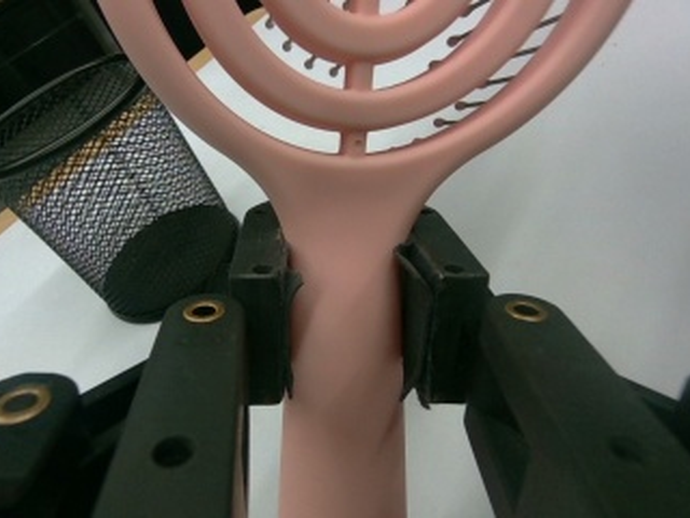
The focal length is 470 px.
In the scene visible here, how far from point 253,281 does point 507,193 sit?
0.170 metres

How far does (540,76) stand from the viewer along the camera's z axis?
7.6cm

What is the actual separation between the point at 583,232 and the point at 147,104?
0.180 metres

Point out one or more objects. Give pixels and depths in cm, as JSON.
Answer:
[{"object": "pink brush", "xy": [359, 162], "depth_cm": 8.1}]

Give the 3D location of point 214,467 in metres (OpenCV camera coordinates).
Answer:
(-0.014, 0.022, 0.048)

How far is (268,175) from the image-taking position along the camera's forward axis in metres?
0.080

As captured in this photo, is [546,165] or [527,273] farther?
[546,165]

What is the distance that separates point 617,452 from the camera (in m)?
0.053

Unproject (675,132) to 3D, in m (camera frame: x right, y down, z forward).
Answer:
(0.144, -0.055, 0.215)

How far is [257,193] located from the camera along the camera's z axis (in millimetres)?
276

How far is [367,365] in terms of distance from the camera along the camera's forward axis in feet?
0.292

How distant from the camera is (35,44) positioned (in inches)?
57.42

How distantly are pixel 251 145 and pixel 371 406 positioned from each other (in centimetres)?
5.2

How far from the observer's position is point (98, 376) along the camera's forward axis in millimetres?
208

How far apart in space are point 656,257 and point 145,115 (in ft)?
0.649

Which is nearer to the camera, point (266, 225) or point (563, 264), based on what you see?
point (266, 225)

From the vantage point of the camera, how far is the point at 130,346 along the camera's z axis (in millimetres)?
217
